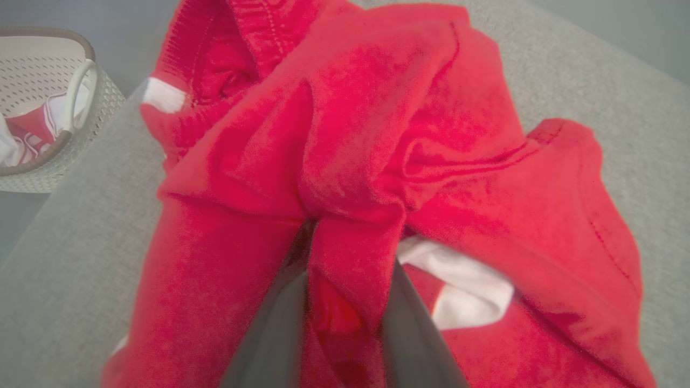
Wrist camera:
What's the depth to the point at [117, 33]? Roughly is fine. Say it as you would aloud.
six hundred twenty millimetres
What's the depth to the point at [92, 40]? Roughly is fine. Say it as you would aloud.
six hundred six millimetres
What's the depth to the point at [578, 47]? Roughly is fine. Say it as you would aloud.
one hundred seventy millimetres
